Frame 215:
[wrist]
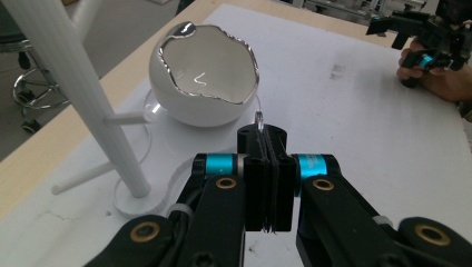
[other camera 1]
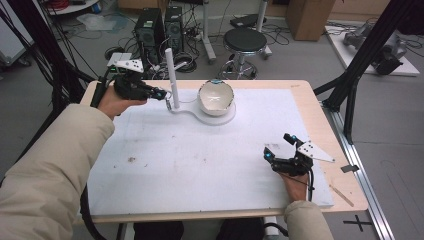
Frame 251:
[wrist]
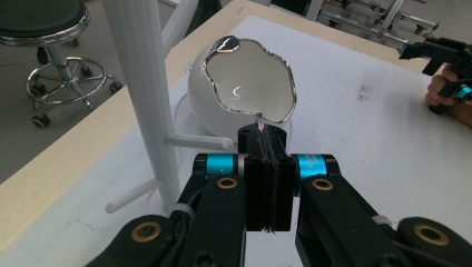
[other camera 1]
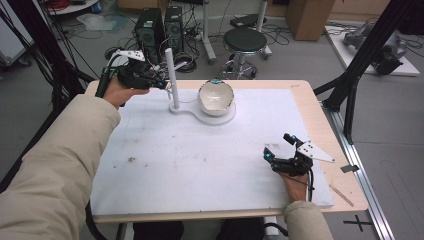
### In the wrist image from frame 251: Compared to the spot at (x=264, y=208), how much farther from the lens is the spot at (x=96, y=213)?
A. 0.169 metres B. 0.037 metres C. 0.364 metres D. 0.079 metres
A

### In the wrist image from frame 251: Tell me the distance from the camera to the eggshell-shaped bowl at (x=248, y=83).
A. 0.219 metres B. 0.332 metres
B

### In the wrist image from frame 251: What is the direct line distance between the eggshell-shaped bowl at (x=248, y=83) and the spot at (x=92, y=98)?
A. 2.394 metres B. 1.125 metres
B

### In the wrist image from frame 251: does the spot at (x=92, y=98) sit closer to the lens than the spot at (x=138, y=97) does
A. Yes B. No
B

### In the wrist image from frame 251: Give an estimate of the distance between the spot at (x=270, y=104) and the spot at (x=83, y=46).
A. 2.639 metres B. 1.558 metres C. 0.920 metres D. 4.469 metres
B

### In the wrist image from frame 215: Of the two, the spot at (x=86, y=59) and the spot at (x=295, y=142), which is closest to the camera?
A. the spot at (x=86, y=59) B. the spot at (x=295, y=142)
A

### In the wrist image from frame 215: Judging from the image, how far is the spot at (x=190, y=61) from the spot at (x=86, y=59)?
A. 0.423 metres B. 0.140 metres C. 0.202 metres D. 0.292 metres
C

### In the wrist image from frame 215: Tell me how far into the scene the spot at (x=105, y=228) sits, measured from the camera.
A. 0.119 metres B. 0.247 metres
B

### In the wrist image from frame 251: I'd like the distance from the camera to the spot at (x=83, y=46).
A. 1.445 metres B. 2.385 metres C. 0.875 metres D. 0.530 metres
A

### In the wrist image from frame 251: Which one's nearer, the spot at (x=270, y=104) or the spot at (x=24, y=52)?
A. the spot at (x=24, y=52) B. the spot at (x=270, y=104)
B

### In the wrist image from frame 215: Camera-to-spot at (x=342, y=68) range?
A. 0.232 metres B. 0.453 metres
B

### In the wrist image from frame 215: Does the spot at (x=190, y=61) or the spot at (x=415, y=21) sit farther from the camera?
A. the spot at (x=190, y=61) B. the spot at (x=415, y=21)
B

